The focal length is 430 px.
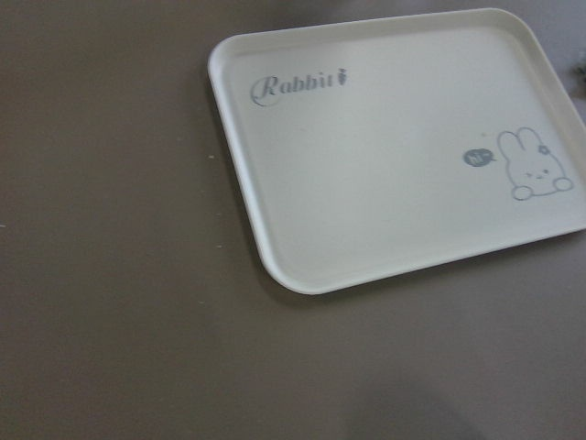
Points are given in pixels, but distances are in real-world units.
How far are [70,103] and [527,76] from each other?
40.1cm

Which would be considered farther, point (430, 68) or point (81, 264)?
point (430, 68)

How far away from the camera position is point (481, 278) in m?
0.325

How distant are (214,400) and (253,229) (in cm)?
11.5

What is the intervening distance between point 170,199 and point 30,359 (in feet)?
0.450

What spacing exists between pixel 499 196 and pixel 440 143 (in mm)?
65

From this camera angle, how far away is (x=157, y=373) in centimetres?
27.6

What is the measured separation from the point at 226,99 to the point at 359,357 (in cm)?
22.4

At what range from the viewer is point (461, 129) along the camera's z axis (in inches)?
14.48

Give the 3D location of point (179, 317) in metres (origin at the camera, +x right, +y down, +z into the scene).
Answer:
(-0.077, 0.064, 0.289)

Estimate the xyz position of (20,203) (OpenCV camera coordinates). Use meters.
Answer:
(-0.194, -0.014, 0.301)

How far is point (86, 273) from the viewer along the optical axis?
291 mm

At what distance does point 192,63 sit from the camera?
35.7 cm

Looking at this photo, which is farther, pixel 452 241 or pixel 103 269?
pixel 452 241

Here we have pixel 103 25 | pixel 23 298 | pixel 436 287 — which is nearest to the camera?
pixel 23 298

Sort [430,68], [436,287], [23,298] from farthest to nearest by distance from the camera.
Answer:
[430,68], [436,287], [23,298]

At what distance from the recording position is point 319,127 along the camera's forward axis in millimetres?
351

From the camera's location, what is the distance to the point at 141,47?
1.168 feet

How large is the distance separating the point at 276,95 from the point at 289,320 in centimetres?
18.4

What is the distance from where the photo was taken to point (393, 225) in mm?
330

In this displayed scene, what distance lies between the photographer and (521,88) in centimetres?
39.1

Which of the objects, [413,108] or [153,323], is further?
[413,108]

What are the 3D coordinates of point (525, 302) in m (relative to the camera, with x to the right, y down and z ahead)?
(0.176, 0.060, 0.323)
